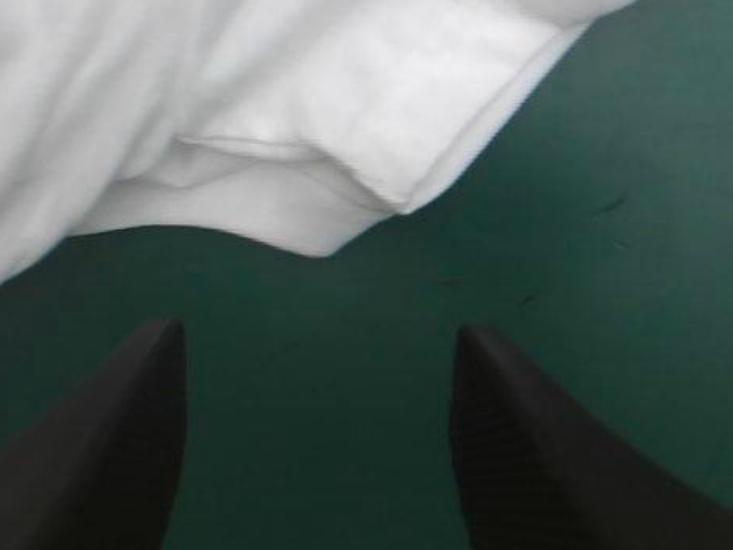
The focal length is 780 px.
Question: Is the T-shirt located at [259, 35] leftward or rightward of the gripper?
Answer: Left.

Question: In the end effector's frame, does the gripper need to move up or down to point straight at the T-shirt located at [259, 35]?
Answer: Up.

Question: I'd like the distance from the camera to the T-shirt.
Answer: 0.187 m.

